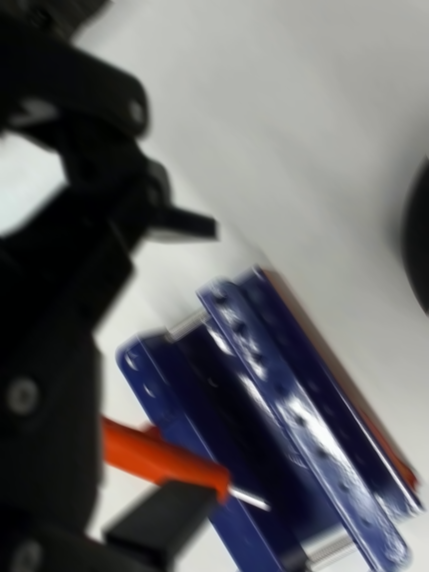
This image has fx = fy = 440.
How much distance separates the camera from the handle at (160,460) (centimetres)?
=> Roughly 29 cm
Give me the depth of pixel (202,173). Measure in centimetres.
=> Roughly 40 cm
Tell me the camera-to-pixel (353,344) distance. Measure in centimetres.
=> Roughly 37 cm
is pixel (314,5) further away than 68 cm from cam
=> No
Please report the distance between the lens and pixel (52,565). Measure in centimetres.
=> Roughly 7 cm
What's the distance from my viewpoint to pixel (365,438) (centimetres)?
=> Roughly 35 cm
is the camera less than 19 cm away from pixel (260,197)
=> No
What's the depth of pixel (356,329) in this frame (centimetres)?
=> Roughly 37 cm
